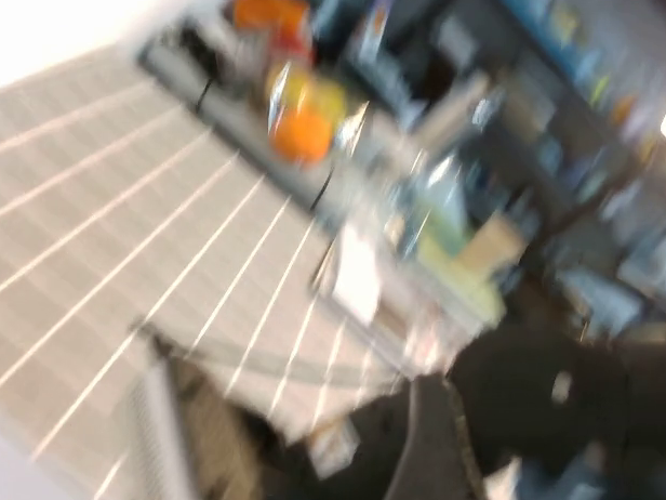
[request] Let me know the depth of the point at (417, 396).
[reply] 4.0 in.
[request] From the camera, how far is the point at (257, 279)?
[reply] 30.4 in.
[request] what depth is the point at (159, 302) at
[reply] 23.4 in.
[request] The point at (249, 367): less than 10 in from camera? Write 1 for yes and 0 for no.
[reply] 0
